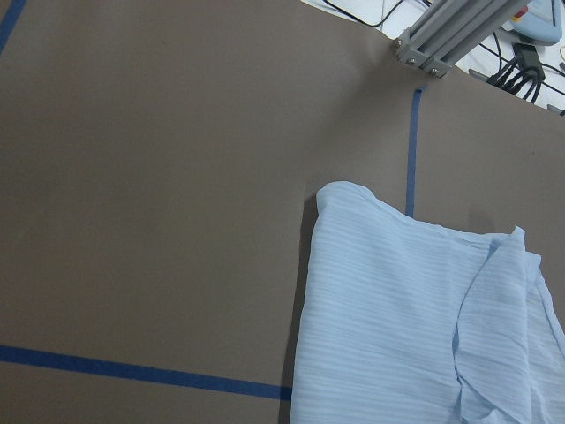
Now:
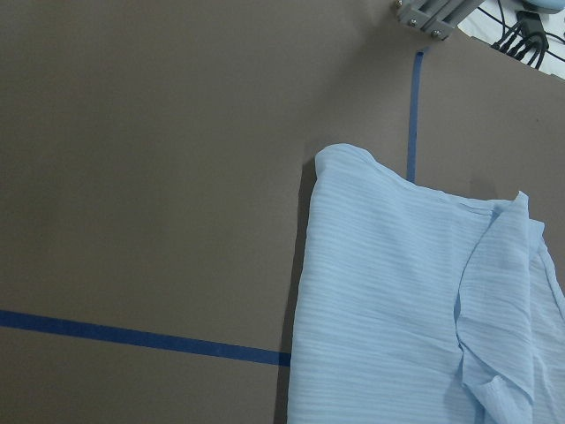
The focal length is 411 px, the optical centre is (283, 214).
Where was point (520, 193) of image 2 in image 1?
[516, 227]
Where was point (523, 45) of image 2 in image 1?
[520, 77]
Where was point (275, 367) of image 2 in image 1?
[276, 401]
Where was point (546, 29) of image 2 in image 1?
[542, 60]
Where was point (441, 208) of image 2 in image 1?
[440, 241]
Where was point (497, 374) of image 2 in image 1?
[495, 408]
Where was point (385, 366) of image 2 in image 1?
[384, 400]
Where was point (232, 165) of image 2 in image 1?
[237, 203]
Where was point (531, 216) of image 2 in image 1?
[527, 250]
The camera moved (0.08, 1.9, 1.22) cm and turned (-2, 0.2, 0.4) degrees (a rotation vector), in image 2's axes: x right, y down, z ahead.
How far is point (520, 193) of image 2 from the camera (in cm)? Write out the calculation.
Match in image 1: (516, 227)
Lens distortion: small
Corrected for the turn = (516, 227) rotated by (2, -0.2, -0.4) degrees = (514, 211)
Parallax in y = 211 - 193 = 18 px
Pixels from centre = 211 - 214 = -3 px
Depth = (focal length * move down - pixels from centre * move ahead) / parallax = (411 * 1.9 - (-3) * 1.22) / 18 = (780.9 - (-3.66)) / 18 = 784.56 / 18 = 43.6 cm
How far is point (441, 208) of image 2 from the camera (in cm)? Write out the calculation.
Match in image 1: (440, 241)
Lens distortion: small
Corrected for the turn = (440, 241) rotated by (2, -0.2, -0.4) degrees = (438, 226)
Parallax in y = 226 - 208 = 18 px
Pixels from centre = 226 - 214 = 12 px
Depth = (focal length * move down - pixels from centre * move ahead) / parallax = (411 * 1.9 - 12 * 1.22) / 18 = (780.9 - 14.64) / 18 = 766.26 / 18 = 42.6 cm
